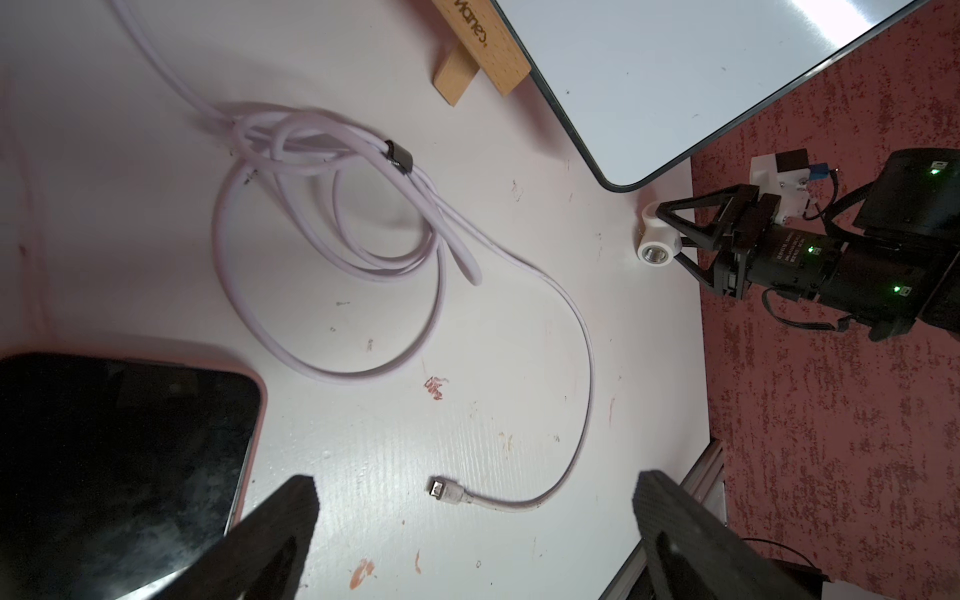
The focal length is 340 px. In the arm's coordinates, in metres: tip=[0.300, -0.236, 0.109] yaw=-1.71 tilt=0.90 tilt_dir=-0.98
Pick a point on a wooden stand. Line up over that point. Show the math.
Wooden stand: pixel (488, 48)
Spot straight below the gripper: (339, 419)
Gap right in the picture ~ 0.051 m
Gap up in the picture ~ 0.179 m
Picture right, in the arm's axes = (cos(yaw), sin(yaw)) = (cos(-1.71), sin(-1.71)) = (-0.139, -0.990)
Picture up, in the arm's axes = (-sin(yaw), cos(yaw)) = (0.990, -0.139)
Move = gap right * picture right + gap up * picture up = 0.051 * (-0.139, -0.990) + 0.179 * (0.990, -0.139) = (0.170, -0.075) m
Goal = tip + move = (0.300, -0.236) + (0.170, -0.075) = (0.470, -0.311) m
Distance to move = sqrt(0.170**2 + (-0.075)**2) = 0.186 m
Lined up before moving (within 0.02 m)? 0.186 >= 0.02, so no
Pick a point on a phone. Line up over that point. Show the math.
Phone: pixel (128, 440)
Spot straight below the gripper: (339, 419)
Gap right in the picture ~ -0.074 m
Gap up in the picture ~ 0.008 m, ignoring height (the point only appears below the landing spot because of the viewpoint)
Picture right, in the arm's axes = (cos(yaw), sin(yaw)) = (cos(-1.71), sin(-1.71)) = (-0.139, -0.990)
Picture up, in the arm's axes = (-sin(yaw), cos(yaw)) = (0.990, -0.139)
Move = gap right * picture right + gap up * picture up = -0.074 * (-0.139, -0.990) + 0.008 * (0.990, -0.139) = (0.018, 0.072) m
Goal = tip + move = (0.300, -0.236) + (0.018, 0.072) = (0.318, -0.164) m
Distance to move = sqrt(0.018**2 + 0.072**2) = 0.074 m
Lined up before moving (within 0.02 m)? 0.074 >= 0.02, so no
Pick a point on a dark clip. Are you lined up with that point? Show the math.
Dark clip: pixel (401, 159)
Spot straight below the gripper: (339, 419)
Gap right in the picture ~ 0.019 m
Gap up in the picture ~ 0.124 m
Picture right, in the arm's axes = (cos(yaw), sin(yaw)) = (cos(-1.71), sin(-1.71)) = (-0.139, -0.990)
Picture up, in the arm's axes = (-sin(yaw), cos(yaw)) = (0.990, -0.139)
Move = gap right * picture right + gap up * picture up = 0.019 * (-0.139, -0.990) + 0.124 * (0.990, -0.139) = (0.120, -0.036) m
Goal = tip + move = (0.300, -0.236) + (0.120, -0.036) = (0.420, -0.272) m
Distance to move = sqrt(0.120**2 + (-0.036)**2) = 0.125 m
Lined up (within 0.02 m)? 0.125 >= 0.02, so no
